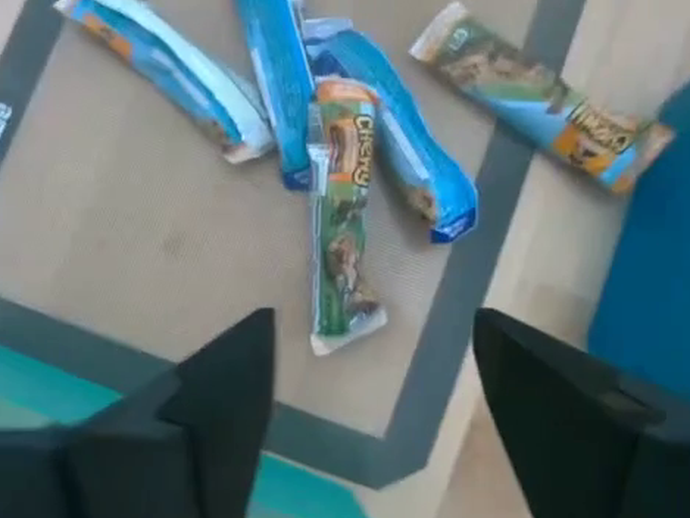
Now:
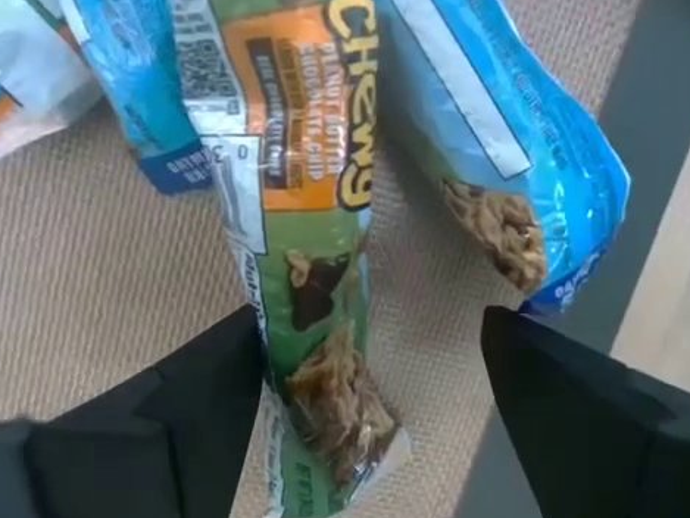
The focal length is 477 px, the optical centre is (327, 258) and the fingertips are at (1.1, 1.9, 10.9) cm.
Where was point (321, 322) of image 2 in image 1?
[342, 226]
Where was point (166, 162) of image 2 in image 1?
[294, 173]
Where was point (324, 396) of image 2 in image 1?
[341, 263]
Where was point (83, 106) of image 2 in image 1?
[266, 149]
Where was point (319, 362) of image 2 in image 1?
[340, 243]
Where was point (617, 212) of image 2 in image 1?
[470, 202]
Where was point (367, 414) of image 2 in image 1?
[360, 287]
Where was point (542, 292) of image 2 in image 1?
[437, 227]
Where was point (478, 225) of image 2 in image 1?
[414, 202]
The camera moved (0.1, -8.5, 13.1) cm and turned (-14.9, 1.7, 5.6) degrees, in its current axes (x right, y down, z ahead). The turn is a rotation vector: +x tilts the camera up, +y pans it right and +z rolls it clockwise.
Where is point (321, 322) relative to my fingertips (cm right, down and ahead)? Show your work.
In image 1: (342, 226)
Lens distortion: small
Without the rotation = (342, 226) rotated by (14.9, -1.7, -5.6) degrees = (319, 96)
Disparity in y = 96 − 322 = -226 px
Pixels from centre = 96 − 258 = -162 px
Depth = (focal length × move down − pixels from centre × move ahead) / disparity = (477 × (-8.5) − (-162) × 13.1) / (-226) = (-4054.5 − (-2122.2)) / (-226) = -1932.3 / (-226) = 8.5 cm
Right of the camera = (x − centre x) × depth / focal length = (321 − 327) × 8.5 / 477 = -0.1 cm
Down from the camera = (y − centre y) × depth / focal length = (322 − 258) × 8.5 / 477 = 1.1 cm
From the fingertips = (right, down, depth) − fingertips = (-0.1, 1.1, 8.5) − (1.1, 1.9, 10.9) = (-1.2, -0.8, -2.4) cm
Between the fingers? maybe
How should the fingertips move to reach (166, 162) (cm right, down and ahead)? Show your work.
In image 1: (294, 173)
Lens distortion: small
Without the rotation = (294, 173) rotated by (14.9, -1.7, -5.6) degrees = (261, 40)
Disparity in y = 40 − 162 = -122 px
Pixels from centre = 40 − 258 = -218 px
Depth = (focal length × move down − pixels from centre × move ahead) / disparity = (477 × (-8.5) − (-218) × 13.1) / (-122) = (-4054.5 − (-2855.8)) / (-122) = -1198.7 / (-122) = 9.8 cm
Right of the camera = (x − centre x) × depth / focal length = (166 − 327) × 9.8 / 477 = -3.3 cm
Down from the camera = (y − centre y) × depth / focal length = (162 − 258) × 9.8 / 477 = -2.0 cm
From the fingertips = (right, down, depth) − fingertips = (-3.3, -2.0, 9.8) − (1.1, 1.9, 10.9) = (-4.4, -3.9, -1.1) cm
Between the fingers? no
